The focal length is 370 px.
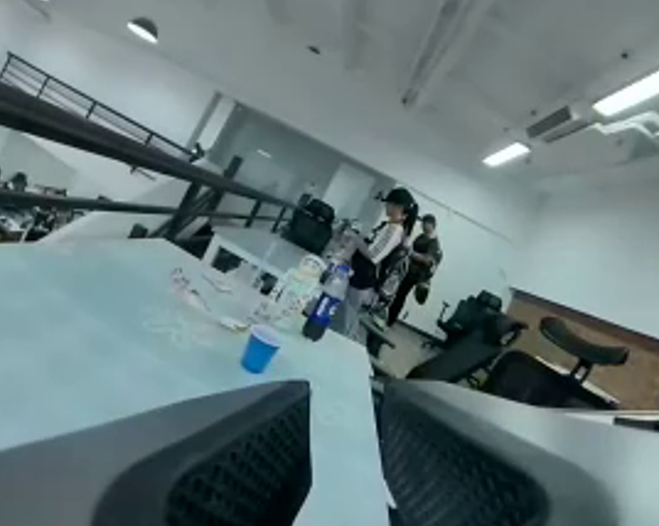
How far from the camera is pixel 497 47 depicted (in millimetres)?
3387

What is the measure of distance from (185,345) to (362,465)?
39.3 centimetres

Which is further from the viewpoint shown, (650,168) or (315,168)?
(315,168)

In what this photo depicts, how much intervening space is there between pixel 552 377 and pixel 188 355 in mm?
1274

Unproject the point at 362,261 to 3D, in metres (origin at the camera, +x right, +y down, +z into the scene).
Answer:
(0.239, -0.006, 2.686)

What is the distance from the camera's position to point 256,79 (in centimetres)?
551.3

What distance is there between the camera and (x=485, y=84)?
13.838 ft

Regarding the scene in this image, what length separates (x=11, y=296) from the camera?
1.683ft

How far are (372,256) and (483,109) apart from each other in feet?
12.13

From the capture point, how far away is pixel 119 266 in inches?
34.21

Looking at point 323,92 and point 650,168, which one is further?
point 323,92

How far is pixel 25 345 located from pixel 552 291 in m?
5.63

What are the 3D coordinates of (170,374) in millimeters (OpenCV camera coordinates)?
(-262, 191, 599)

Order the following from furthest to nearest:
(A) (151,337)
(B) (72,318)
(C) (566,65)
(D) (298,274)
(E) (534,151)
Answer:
(E) (534,151) → (C) (566,65) → (D) (298,274) → (A) (151,337) → (B) (72,318)

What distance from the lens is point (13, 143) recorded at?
506.3 cm

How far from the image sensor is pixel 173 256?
1159mm

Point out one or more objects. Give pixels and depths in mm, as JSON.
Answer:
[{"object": "blue cup", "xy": [259, 350], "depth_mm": 745}]

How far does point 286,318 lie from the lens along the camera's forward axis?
1.03 metres
